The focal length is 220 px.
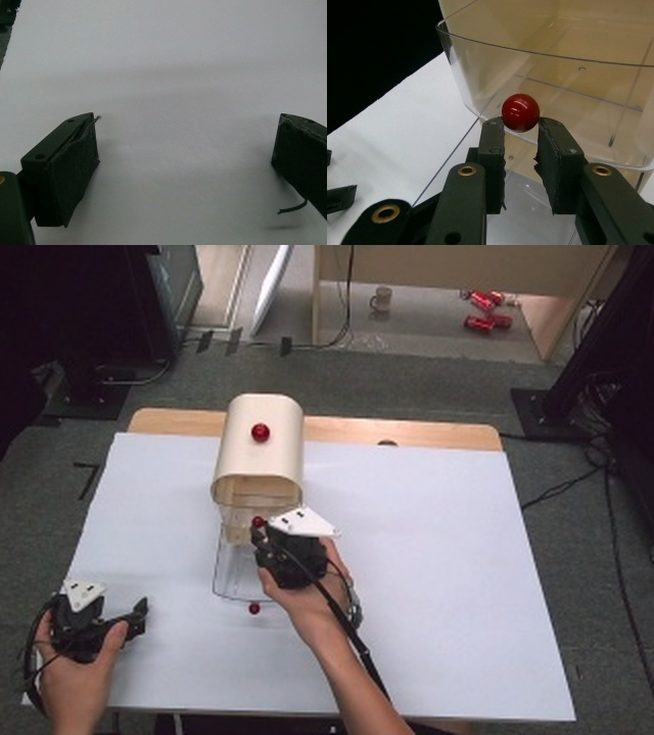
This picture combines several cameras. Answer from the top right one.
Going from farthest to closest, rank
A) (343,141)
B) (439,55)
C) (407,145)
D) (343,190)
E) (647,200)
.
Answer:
(439,55), (343,141), (407,145), (343,190), (647,200)

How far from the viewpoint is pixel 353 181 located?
27.2cm

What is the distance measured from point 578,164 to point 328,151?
322 millimetres

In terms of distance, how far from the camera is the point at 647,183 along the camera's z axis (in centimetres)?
19.5

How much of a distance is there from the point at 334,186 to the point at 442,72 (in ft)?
0.766

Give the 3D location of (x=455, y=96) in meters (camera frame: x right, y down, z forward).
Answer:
(-0.054, -0.041, 0.349)

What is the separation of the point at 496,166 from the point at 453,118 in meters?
0.246

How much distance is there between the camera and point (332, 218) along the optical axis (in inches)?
9.57

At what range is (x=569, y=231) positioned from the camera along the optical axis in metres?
0.184

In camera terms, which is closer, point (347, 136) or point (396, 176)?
point (396, 176)

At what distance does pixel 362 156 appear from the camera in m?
0.298

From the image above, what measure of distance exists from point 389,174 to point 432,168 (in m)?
0.053

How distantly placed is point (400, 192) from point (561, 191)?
21.9 centimetres

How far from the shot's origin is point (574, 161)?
7.2 centimetres

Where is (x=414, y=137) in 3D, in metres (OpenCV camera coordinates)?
(-0.101, 0.020, 0.303)

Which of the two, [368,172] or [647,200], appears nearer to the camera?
[647,200]

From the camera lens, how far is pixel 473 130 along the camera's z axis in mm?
290

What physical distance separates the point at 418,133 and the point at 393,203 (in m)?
0.257

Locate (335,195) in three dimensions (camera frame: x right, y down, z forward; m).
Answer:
(-0.151, 0.072, 0.226)

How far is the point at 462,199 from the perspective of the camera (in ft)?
0.189

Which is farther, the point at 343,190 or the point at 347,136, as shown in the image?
the point at 347,136

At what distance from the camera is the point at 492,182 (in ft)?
0.248

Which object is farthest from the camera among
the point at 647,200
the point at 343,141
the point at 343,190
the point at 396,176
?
the point at 343,141
